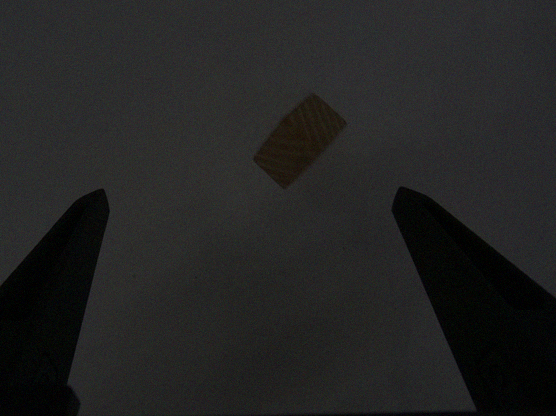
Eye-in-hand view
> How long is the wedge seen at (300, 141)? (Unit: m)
0.049 m
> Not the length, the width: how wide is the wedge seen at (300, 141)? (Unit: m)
0.026 m
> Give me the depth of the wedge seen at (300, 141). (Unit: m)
0.188 m
